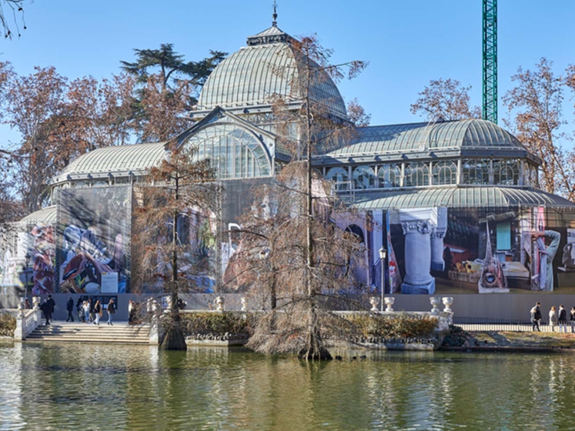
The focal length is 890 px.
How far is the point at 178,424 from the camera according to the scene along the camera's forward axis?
67.2ft

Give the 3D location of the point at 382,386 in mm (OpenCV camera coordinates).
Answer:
(2868, 5146, 26614)

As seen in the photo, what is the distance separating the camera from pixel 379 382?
27.5 metres

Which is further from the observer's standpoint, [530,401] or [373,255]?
[373,255]

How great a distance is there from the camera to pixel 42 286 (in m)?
56.9

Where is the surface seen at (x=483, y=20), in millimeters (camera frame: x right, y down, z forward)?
(16980, -16881, 76487)

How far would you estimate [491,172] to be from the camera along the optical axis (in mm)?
53745

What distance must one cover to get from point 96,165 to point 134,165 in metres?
3.29

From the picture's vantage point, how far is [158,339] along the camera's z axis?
43106mm

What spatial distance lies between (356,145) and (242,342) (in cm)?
1930

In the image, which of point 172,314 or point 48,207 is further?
point 48,207

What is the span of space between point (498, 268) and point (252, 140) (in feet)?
54.9

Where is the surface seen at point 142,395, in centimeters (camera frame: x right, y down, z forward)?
(-408, 507, 2498)

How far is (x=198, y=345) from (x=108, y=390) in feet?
53.5

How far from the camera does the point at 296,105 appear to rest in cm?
5203

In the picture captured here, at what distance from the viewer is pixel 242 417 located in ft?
70.0

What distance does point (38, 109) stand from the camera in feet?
224

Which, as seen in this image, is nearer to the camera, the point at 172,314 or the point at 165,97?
the point at 172,314

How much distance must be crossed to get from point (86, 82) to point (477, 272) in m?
39.3

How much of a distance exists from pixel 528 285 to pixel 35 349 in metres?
25.8

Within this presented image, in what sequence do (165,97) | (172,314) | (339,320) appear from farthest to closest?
(165,97), (172,314), (339,320)

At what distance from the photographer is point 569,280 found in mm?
48320

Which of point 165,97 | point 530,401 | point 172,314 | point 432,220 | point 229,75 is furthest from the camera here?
point 165,97
